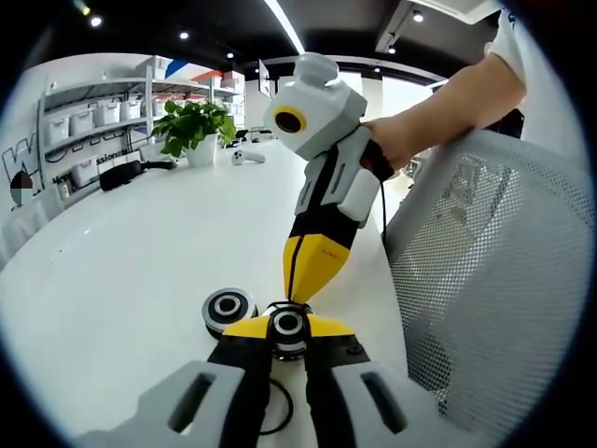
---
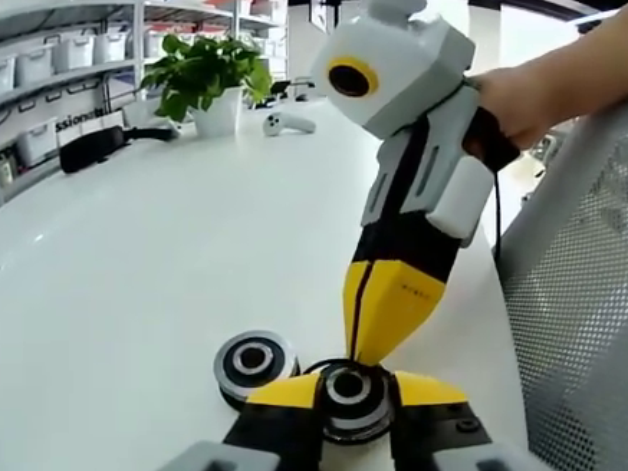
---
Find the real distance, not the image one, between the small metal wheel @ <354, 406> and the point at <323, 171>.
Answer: Approx. 14.3 inches.
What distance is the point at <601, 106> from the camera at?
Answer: Approx. 5.3 inches.
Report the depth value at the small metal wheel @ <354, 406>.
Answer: Approx. 4.4 inches.
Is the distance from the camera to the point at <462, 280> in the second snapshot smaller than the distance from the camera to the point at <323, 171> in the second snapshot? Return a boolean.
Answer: True
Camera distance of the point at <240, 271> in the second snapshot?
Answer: Approx. 9.3 inches.
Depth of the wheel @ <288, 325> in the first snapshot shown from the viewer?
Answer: Approx. 4.8 inches.
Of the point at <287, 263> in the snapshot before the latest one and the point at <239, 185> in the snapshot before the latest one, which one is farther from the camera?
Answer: The point at <239, 185> in the snapshot before the latest one.
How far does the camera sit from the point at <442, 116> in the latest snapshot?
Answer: Approx. 5.2 inches.
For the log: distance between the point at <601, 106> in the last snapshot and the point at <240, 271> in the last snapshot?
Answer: Approx. 12.5 inches.
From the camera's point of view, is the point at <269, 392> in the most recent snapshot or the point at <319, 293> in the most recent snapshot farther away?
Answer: The point at <319, 293> in the most recent snapshot.
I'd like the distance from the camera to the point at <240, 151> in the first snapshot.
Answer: Approx. 27.0 inches.
